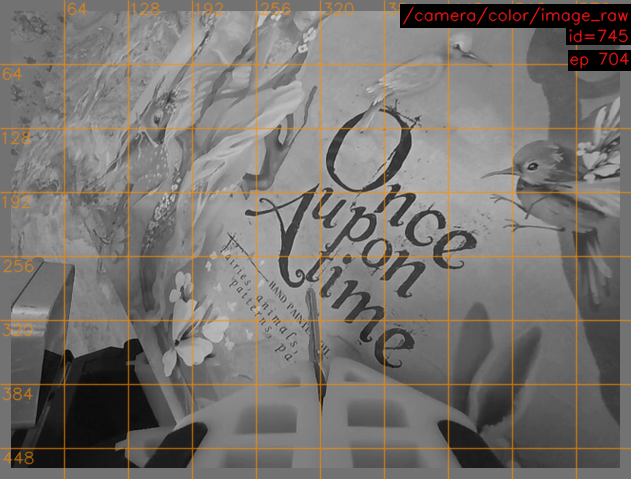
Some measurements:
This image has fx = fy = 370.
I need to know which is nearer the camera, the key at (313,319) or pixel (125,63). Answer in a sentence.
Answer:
Pretty sure it's the key at (313,319).
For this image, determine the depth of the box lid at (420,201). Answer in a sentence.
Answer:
It's about 9.4 cm away.
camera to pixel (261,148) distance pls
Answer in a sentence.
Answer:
I'd say 13.1 cm.
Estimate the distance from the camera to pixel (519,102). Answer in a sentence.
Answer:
That's 8.6 cm.
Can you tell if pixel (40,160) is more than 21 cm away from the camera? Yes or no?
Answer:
yes
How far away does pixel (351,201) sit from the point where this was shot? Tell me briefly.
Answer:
Somewhere near 10.6 cm.
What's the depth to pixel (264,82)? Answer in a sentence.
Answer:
The depth is 13.9 cm.
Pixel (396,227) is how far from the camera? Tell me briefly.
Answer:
Close to 9.6 cm.
